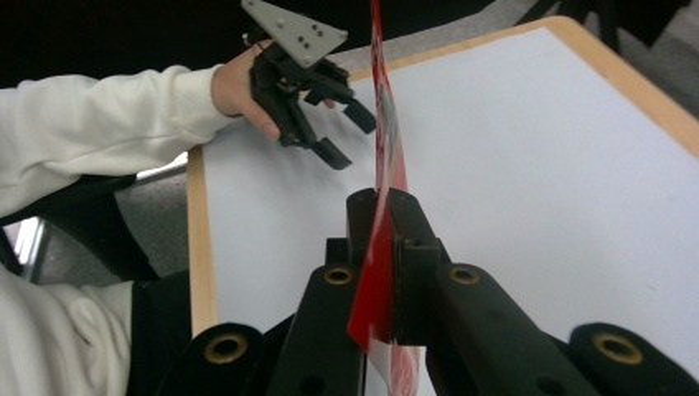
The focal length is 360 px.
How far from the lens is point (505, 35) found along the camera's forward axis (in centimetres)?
49.6

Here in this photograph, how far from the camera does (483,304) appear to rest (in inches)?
2.50

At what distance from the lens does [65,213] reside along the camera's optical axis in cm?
46.2

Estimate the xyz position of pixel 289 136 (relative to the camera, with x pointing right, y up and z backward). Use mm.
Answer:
(-57, 58, -342)

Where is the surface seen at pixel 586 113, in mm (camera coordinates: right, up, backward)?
(273, 97, -409)

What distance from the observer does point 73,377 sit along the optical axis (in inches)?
13.79

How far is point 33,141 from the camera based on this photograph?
0.39m

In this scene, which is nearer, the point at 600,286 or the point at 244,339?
the point at 244,339

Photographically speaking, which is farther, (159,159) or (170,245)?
(170,245)

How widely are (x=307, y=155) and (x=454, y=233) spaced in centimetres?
18.9

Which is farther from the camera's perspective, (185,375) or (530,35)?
(530,35)

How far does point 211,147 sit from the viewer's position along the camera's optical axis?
0.45 metres

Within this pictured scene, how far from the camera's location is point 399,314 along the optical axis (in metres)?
0.08

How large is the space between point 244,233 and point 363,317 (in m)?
0.34

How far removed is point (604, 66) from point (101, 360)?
2.262ft

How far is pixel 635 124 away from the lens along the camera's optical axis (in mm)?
393

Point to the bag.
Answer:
(379, 248)

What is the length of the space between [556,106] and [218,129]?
0.40 meters
